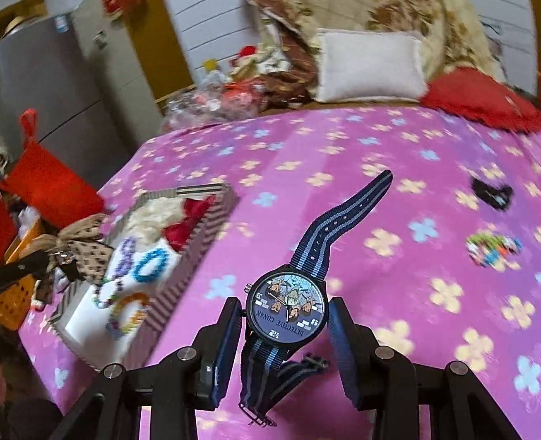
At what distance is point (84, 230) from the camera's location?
0.240 m

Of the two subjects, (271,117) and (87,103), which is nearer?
(271,117)

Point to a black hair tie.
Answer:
(491, 192)

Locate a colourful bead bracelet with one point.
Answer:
(493, 252)

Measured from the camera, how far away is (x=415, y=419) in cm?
4.0

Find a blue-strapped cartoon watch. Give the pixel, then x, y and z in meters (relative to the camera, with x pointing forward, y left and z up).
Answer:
(286, 310), at (0.108, -0.007, -0.040)

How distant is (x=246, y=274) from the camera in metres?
0.295

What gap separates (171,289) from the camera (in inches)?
10.98

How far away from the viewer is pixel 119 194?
643mm

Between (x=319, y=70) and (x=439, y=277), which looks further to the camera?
(x=319, y=70)

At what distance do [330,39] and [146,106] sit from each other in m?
1.193

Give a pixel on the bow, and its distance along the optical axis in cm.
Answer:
(79, 250), 22.6 cm

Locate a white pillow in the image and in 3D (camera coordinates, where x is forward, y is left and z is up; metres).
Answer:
(369,66), at (0.747, -0.343, 0.558)

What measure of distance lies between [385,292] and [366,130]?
16.13 inches

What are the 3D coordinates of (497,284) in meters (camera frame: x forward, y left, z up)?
(0.181, -0.238, -0.062)

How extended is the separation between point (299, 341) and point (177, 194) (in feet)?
1.362

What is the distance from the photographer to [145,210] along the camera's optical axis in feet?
1.407

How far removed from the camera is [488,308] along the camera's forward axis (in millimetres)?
169

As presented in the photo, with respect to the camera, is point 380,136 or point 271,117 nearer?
point 380,136

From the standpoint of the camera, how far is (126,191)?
641mm

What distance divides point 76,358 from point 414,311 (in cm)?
42.3

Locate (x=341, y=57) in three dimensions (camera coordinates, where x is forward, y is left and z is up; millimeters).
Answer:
(803, -260, 625)
